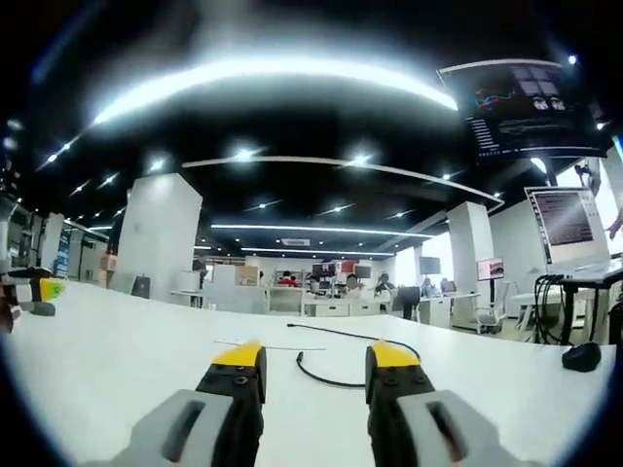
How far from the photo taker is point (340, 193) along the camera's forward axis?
4.081 m

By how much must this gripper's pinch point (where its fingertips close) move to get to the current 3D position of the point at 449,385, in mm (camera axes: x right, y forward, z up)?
(194, 80, -156)

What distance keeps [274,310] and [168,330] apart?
1930 mm

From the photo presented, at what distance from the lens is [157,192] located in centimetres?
240.9

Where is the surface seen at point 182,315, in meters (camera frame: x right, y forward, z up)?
(-0.571, 0.724, -0.299)

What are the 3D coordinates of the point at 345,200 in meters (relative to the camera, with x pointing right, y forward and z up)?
(0.677, 4.408, 1.009)

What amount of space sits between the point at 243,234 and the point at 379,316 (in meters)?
4.935

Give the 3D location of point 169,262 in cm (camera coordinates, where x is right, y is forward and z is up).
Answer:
(-214.4, 250.6, -22.8)

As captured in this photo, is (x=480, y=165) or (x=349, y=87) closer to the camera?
(x=349, y=87)

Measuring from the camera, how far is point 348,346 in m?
0.505

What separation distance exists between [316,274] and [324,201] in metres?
2.060

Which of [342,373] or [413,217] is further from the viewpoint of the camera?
[413,217]

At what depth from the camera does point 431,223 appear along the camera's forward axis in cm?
506.1

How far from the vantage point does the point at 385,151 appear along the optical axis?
2.772 m

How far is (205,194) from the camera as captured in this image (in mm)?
4013

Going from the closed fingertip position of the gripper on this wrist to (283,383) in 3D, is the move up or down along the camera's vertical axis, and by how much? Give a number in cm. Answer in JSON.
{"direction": "down", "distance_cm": 16.4}

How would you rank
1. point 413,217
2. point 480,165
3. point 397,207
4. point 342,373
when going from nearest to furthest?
1. point 342,373
2. point 480,165
3. point 397,207
4. point 413,217

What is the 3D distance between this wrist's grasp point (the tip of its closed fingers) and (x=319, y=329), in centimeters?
65.8

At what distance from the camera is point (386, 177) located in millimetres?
3441

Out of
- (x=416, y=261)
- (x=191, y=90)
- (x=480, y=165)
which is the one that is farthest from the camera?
(x=416, y=261)

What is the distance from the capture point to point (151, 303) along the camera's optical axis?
88.4 centimetres

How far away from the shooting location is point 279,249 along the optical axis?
5.541 metres

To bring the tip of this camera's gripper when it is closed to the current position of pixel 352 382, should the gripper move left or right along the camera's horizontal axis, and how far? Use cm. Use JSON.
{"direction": "right", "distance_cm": 5.2}

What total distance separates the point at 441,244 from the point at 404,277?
1.608 m

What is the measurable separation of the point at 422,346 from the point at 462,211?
4.287 meters

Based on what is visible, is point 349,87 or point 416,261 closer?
point 349,87

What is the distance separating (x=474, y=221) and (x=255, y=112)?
14.239ft
